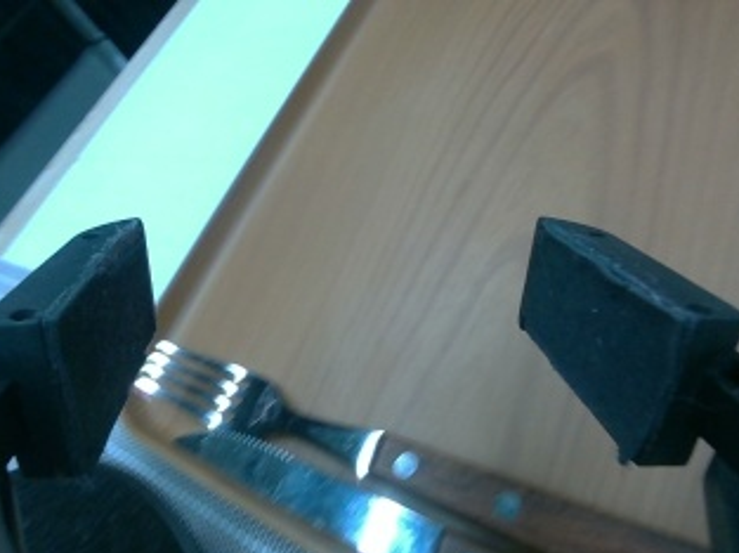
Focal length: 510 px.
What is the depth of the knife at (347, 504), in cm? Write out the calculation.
Real size ≈ 1.5 cm
Endpoints: (333, 536), (356, 487)
Apparent size = √((356 - 333)² + (536 - 487)²) = 54 px
Depth = focal length · real size / apparent size = 510 · 1.5 / 54 = 14.2 cm
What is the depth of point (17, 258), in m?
0.355
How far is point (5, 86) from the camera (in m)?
1.497
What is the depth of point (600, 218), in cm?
16.3
